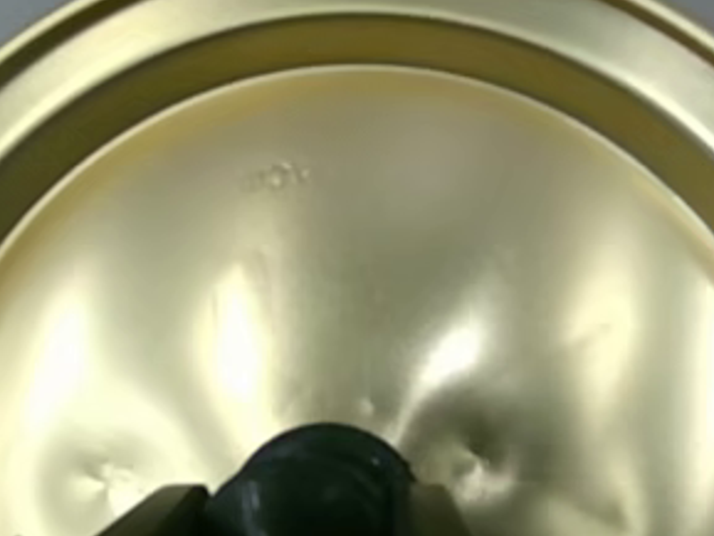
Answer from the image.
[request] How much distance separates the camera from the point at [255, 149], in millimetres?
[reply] 157 mm
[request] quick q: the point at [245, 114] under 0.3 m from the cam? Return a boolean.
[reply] True
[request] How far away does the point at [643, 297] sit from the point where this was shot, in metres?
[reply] 0.143 m
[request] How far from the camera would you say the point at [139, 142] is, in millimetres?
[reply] 159 mm
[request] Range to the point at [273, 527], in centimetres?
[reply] 12.3 cm
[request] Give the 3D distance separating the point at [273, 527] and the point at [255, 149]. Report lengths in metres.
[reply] 0.062 m
